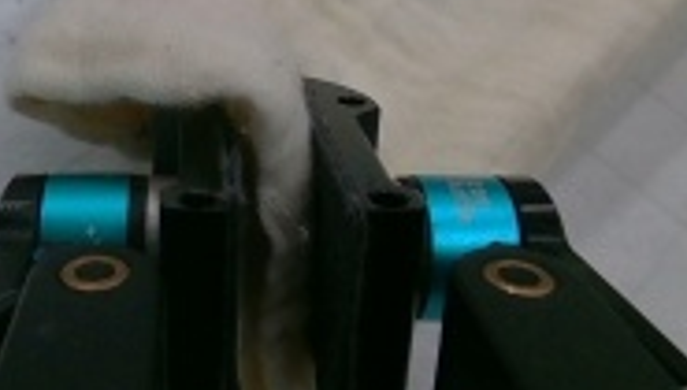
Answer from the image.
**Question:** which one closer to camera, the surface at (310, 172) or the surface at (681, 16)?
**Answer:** surface at (310, 172)

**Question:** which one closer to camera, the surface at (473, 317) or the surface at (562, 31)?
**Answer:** surface at (473, 317)

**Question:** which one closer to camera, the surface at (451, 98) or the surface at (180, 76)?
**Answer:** surface at (180, 76)

